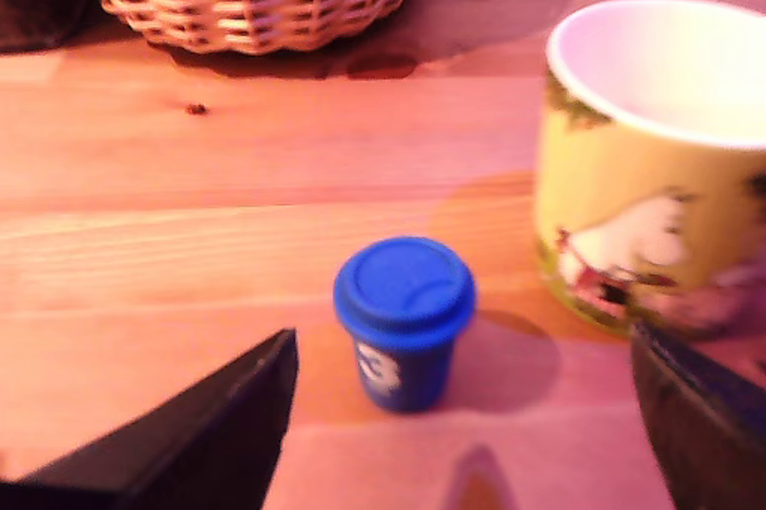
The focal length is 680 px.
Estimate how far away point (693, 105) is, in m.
0.221
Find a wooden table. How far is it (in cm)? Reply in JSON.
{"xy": [174, 221], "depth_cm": 24.5}
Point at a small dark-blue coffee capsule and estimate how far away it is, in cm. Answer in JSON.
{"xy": [402, 321], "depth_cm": 15.6}
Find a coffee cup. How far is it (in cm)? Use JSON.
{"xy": [682, 170], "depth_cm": 16.3}
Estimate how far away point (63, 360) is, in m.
0.197
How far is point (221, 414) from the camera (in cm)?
9.9
